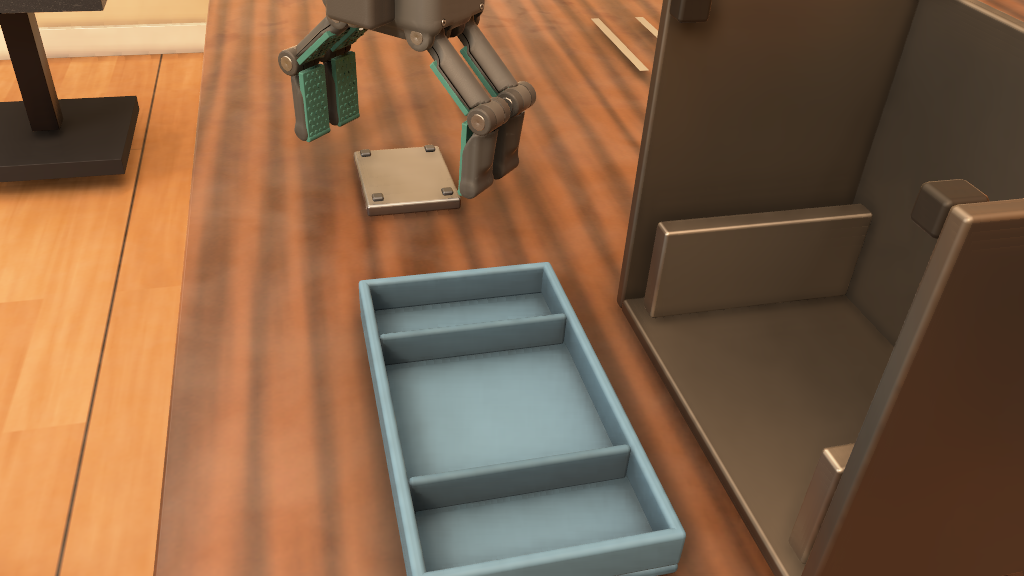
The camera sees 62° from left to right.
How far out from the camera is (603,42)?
2.585ft

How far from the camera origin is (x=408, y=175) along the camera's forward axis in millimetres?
548

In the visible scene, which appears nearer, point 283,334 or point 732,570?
point 732,570

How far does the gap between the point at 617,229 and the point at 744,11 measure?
17.7 cm

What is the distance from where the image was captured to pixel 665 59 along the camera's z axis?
0.376 meters

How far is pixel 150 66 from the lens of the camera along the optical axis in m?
2.624

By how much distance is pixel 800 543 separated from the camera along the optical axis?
12.54 inches

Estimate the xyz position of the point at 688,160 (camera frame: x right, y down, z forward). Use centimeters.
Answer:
(8.5, -6.1, 41.1)

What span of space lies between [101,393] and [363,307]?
1.247m

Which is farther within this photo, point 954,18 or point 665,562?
point 954,18

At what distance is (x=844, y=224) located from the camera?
0.433 metres

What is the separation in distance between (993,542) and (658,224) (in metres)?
0.192

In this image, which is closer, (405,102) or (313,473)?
(313,473)

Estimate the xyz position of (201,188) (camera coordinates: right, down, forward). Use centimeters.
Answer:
(-19.4, -6.2, 53.7)

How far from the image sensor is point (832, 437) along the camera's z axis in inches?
14.81

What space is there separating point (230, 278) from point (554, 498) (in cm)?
22.4

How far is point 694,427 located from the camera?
0.380 meters

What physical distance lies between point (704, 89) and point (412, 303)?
0.177 m

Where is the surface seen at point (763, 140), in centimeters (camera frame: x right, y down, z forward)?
(12.2, -7.1, 41.5)

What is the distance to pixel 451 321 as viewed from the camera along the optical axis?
433 millimetres

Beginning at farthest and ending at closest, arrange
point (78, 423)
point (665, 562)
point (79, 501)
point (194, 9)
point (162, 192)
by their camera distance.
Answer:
1. point (194, 9)
2. point (162, 192)
3. point (78, 423)
4. point (79, 501)
5. point (665, 562)

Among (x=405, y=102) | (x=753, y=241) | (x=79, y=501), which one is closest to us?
(x=753, y=241)

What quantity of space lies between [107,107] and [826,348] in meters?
2.163
